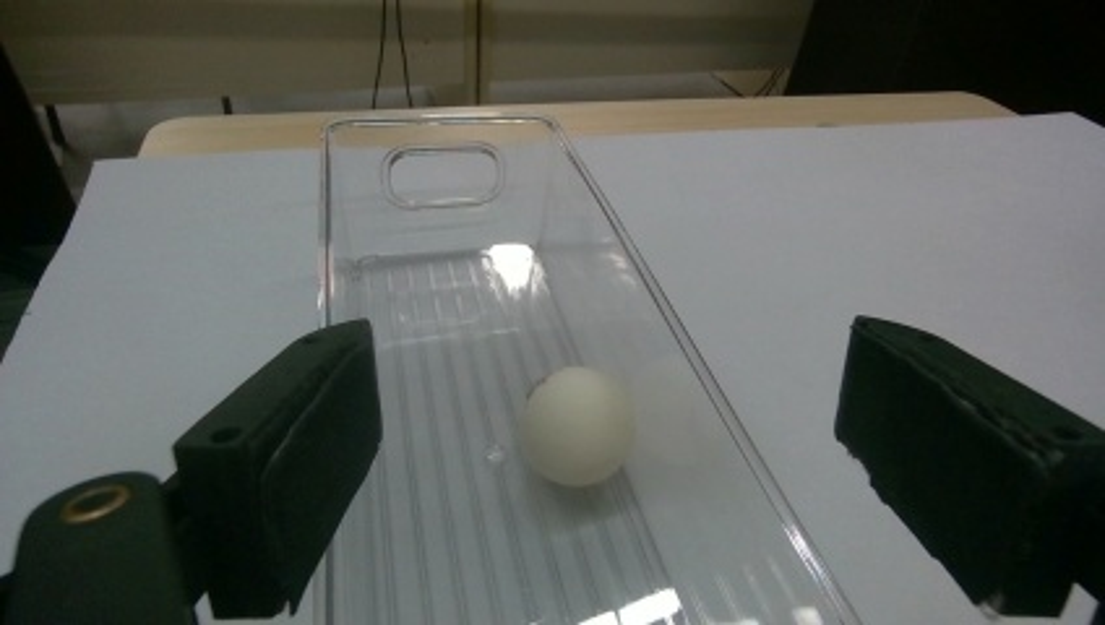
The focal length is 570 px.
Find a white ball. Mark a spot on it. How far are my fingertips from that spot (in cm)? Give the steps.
Where the fingertips would meet: pixel (600, 350), depth ≈ 11.4 cm
White ball: pixel (577, 420), depth ≈ 18.8 cm
Ahead = object depth - fingertip depth = 18.8 - 11.4 = 7.4 cm
Right of the fingertips ≈ -0.1 cm
Down from the fingertips ≈ 2.8 cm
Straight-line distance = √(ahead² + right² + down²) = √(7.4² + (-0.1)² + 2.8²) = 7.9 cm
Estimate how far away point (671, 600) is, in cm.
18.4
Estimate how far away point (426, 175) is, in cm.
27.5
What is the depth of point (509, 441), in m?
0.22
